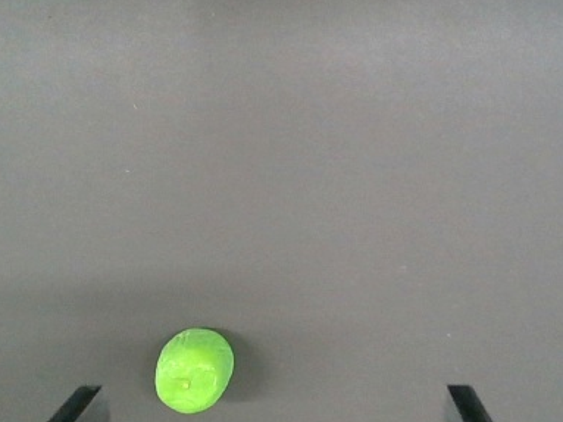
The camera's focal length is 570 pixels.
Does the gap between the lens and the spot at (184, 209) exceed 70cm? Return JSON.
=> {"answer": false}
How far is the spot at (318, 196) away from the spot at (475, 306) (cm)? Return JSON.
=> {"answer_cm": 19.7}
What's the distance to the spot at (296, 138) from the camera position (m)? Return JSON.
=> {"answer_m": 0.558}
